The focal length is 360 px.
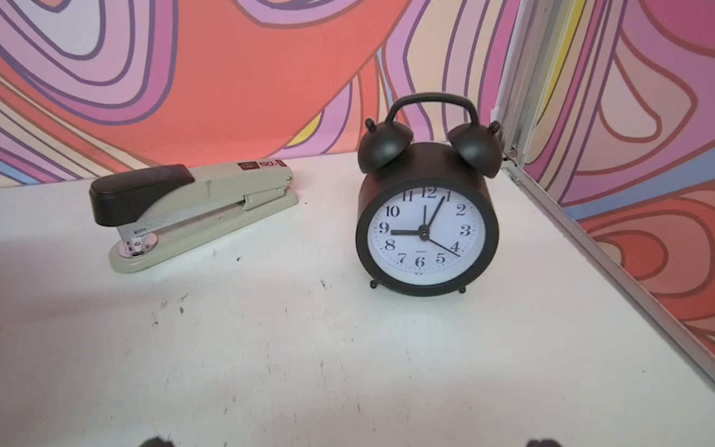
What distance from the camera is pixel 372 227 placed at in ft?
0.75

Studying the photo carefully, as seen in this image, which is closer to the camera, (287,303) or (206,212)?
(287,303)

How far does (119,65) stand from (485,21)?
0.38 meters

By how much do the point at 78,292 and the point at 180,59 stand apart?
23.2 cm

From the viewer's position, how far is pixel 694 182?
0.26 metres

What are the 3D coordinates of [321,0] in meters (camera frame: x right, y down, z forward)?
(-0.035, -0.203, 0.375)

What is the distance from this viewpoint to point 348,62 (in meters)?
0.41

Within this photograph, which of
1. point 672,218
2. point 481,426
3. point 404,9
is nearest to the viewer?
point 481,426

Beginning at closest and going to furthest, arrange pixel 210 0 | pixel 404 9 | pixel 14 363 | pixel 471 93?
pixel 14 363 < pixel 210 0 < pixel 404 9 < pixel 471 93

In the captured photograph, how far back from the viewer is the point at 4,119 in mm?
370

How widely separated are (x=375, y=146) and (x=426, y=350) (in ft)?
0.40

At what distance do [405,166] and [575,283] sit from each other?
0.16m

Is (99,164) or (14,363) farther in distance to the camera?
(99,164)

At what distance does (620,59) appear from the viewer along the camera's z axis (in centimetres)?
32.3

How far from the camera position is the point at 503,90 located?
17.96 inches

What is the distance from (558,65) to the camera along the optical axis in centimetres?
39.8

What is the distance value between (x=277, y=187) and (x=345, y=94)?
15.9cm

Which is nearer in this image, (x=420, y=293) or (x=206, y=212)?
(x=420, y=293)

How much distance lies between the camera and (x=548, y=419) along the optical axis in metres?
0.19

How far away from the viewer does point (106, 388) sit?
0.661ft

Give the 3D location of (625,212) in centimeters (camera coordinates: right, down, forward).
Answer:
(23.6, -0.8, 32.0)

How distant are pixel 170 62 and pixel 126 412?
1.030 feet

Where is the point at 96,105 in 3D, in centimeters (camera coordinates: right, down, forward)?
(-26.8, -11.1, 38.1)
